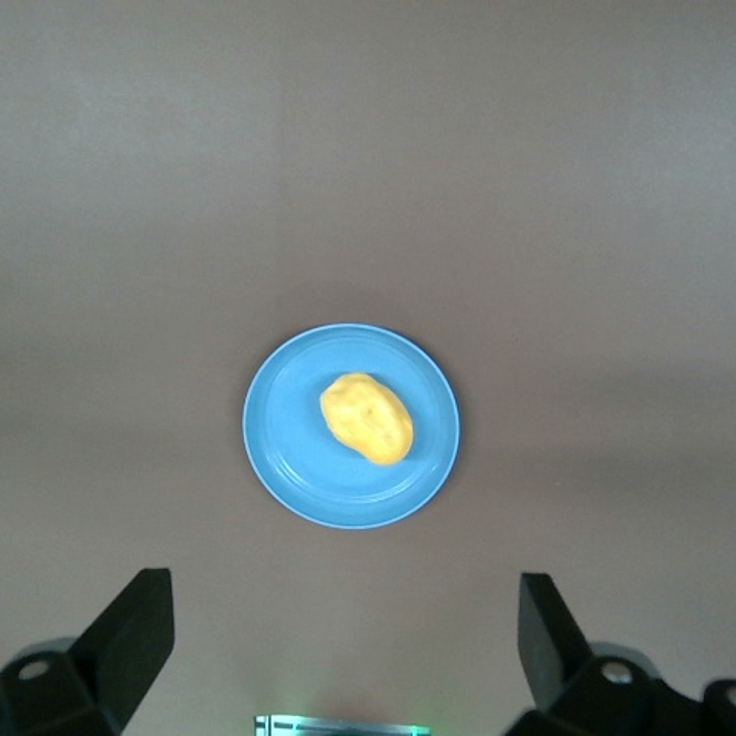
Distance from the claw tips to the blue plate at column 310, row 471 is estimated at 41.4 centimeters.
Right now, the potato is 33.9 centimeters from the gripper tips.
